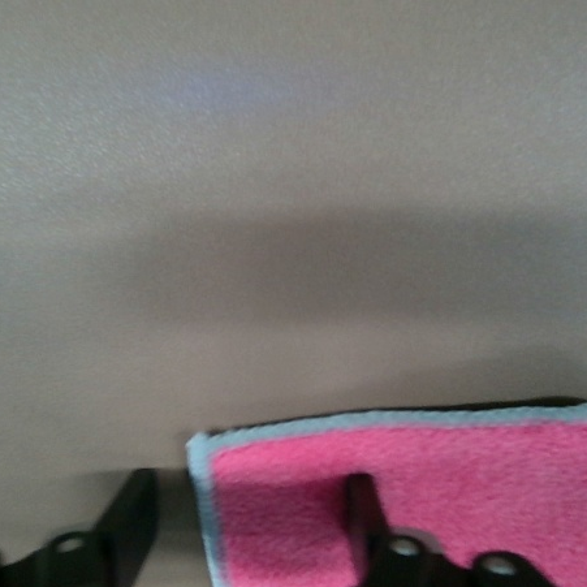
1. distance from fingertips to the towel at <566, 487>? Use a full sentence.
From the end effector fingertips to the towel at <566, 487> it is 94 mm.
